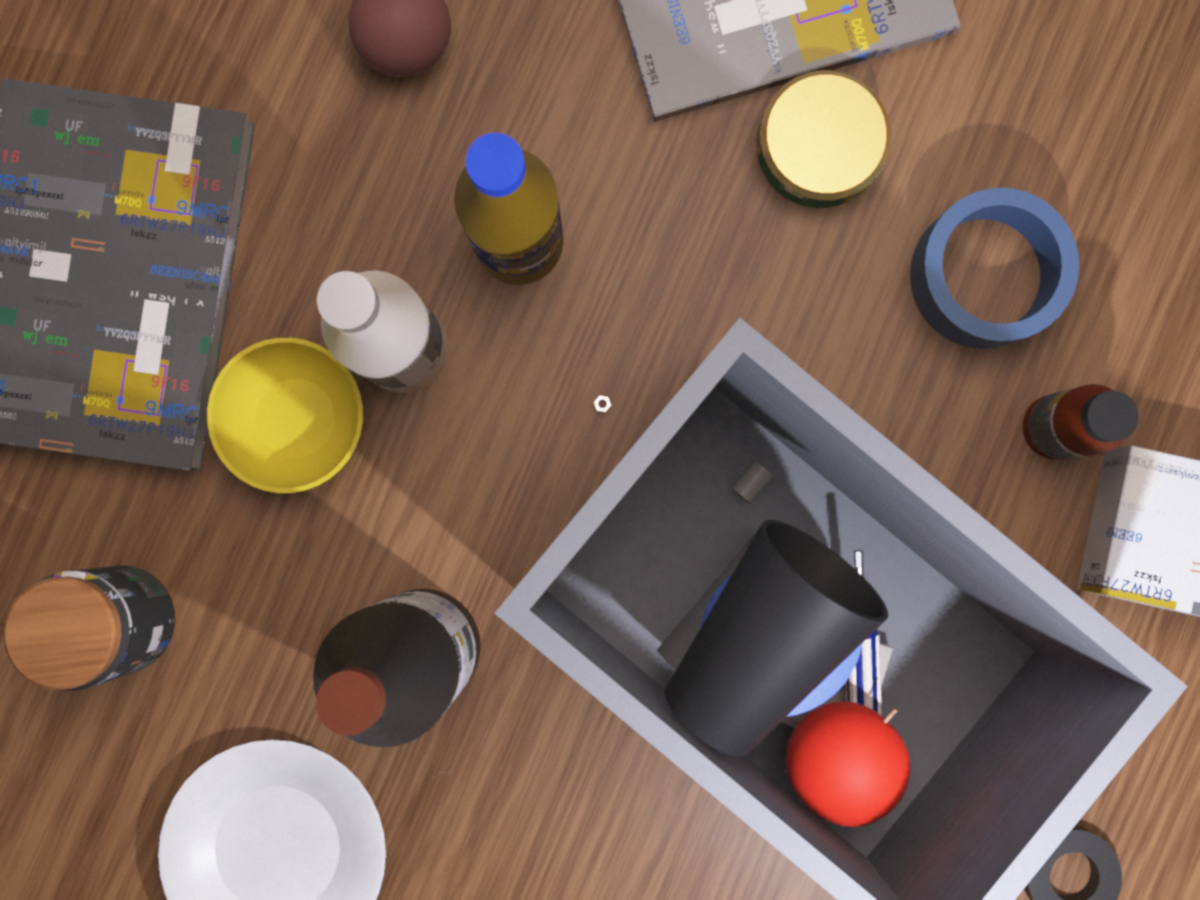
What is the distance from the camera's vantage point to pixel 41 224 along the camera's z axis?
0.997m

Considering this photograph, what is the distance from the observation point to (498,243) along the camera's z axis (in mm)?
879

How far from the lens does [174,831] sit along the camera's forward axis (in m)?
0.992

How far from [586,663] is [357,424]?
0.271 meters

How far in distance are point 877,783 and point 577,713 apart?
21.0 centimetres

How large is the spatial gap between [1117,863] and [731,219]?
19.22 inches

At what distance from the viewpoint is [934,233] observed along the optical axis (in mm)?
976

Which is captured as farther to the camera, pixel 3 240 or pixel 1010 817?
pixel 3 240

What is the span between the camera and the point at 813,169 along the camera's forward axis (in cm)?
99.1

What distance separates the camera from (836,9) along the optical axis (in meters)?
1.014

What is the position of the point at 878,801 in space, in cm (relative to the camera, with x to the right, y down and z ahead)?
(16.4, 20.7, 90.6)

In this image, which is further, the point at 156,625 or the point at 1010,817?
the point at 156,625

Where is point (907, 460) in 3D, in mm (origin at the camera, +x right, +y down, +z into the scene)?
(160, 5, 798)

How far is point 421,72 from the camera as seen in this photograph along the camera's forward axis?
3.299 feet

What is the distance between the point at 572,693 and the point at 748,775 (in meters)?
0.164

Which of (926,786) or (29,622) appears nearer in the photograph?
(29,622)

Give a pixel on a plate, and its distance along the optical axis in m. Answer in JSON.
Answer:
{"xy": [272, 829], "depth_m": 1.005}

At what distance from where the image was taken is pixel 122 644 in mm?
908
